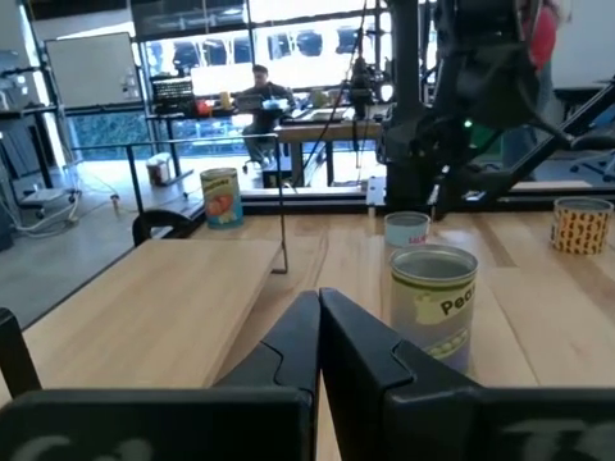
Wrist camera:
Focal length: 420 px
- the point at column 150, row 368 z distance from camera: 310 millimetres
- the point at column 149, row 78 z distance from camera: 3979 millimetres
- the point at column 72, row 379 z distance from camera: 298 millimetres
